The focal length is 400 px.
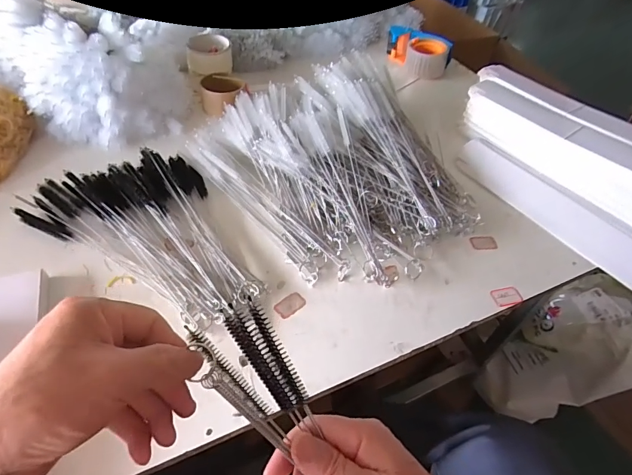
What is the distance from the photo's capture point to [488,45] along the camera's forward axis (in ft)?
4.06

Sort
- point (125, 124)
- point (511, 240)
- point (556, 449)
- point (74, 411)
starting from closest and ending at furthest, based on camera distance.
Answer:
point (74, 411) → point (511, 240) → point (125, 124) → point (556, 449)

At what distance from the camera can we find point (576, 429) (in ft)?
3.44

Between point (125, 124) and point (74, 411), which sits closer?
point (74, 411)

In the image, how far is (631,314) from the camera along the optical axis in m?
0.78

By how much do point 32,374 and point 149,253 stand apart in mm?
313

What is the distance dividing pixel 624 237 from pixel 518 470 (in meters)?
0.33

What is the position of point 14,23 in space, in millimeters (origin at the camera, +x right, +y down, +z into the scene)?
(-400, -284, 524)

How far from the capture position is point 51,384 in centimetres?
18.7

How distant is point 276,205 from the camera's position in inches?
21.80

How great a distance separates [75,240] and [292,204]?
0.28 m

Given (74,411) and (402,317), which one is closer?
(74,411)

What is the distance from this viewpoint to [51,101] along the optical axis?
0.57 meters

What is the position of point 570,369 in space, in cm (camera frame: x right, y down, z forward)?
(56.4, 29.2, 87.5)

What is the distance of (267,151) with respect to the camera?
1.912 feet

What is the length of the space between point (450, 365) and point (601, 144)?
0.63 metres

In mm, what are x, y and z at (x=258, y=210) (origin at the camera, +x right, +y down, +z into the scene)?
(-80, -38, 552)

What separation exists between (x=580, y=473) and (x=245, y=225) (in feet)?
3.75

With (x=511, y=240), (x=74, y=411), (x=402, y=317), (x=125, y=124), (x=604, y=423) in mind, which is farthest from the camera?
(x=604, y=423)

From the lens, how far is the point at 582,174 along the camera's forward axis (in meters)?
0.60

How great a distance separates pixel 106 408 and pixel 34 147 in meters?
0.56

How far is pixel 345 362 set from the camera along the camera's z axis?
1.392 feet

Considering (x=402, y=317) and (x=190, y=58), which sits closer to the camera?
(x=402, y=317)
